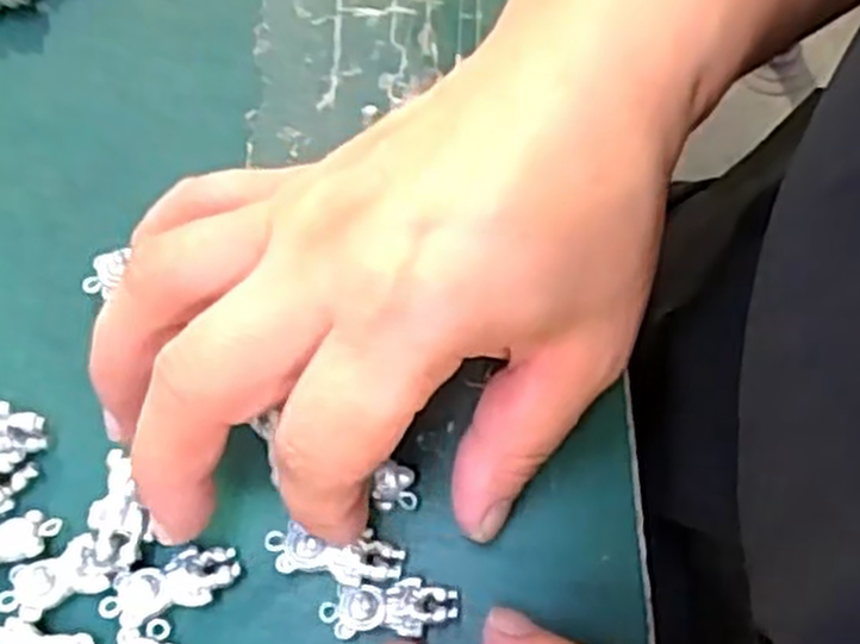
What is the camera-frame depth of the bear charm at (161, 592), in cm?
23.0
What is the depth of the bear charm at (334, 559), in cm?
23.2
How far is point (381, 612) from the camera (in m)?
0.227
